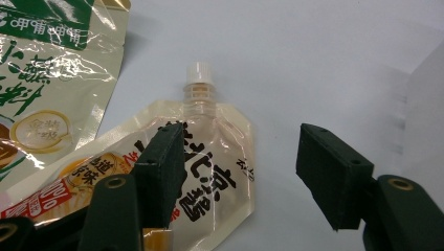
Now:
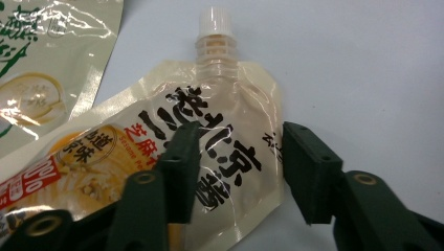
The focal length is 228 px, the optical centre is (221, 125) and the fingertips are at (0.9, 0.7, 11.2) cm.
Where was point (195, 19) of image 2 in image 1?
[182, 67]
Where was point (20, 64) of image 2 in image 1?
[36, 103]
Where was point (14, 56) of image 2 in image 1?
[30, 97]
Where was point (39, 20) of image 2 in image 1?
[52, 66]
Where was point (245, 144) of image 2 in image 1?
[222, 167]
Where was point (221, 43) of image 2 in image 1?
[204, 89]
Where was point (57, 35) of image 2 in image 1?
[66, 78]
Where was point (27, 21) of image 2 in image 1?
[42, 67]
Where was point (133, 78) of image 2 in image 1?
[130, 114]
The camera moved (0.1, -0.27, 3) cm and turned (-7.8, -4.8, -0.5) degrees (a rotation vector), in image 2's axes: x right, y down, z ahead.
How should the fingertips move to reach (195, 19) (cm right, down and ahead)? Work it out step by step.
Match in image 1: (182, 67)
Lens distortion: small
Without the rotation = (182, 67) rotated by (7.8, 4.8, 0.5) degrees = (201, 33)
Disparity in y = 33 - 19 = 14 px
Pixels from centre = 33 - 125 = -92 px
Depth = (focal length * move down - pixels from centre * move ahead) / disparity = (228 * (-0.27) - (-92) * 3) / 14 = (-61.56 - (-276)) / 14 = 214.44 / 14 = 15.3 cm
Right of the camera = (x - centre x) * depth / focal length = (195 - 221) * 15.3 / 228 = -1.7 cm
Down from the camera = (y - centre y) * depth / focal length = (19 - 125) * 15.3 / 228 = -7.1 cm
Offset = (right, down, depth) - fingertips = (-1.7, -7.1, 15.3) - (0.9, 0.7, 11.2) = (-2.6, -7.8, 4.1) cm
Between the fingers? no
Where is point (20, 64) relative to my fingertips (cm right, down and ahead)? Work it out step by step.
Match in image 1: (36, 103)
Lens distortion: small
Without the rotation = (36, 103) rotated by (7.8, 4.8, 0.5) degrees = (62, 72)
Disparity in x = 62 - 20 = 42 px
Pixels from centre = 62 - 221 = -159 px
Depth = (focal length * move right - pixels from centre * move ahead) / disparity = (228 * 0.1 - (-159) * 3) / 42 = (22.8 - (-477)) / 42 = 499.8 / 42 = 11.9 cm
Right of the camera = (x - centre x) * depth / focal length = (20 - 221) * 11.9 / 228 = -10.5 cm
Down from the camera = (y - centre y) * depth / focal length = (64 - 125) * 11.9 / 228 = -3.2 cm
Offset = (right, down, depth) - fingertips = (-10.5, -3.2, 11.9) - (0.9, 0.7, 11.2) = (-11.4, -3.9, 0.7) cm
Between the fingers? no
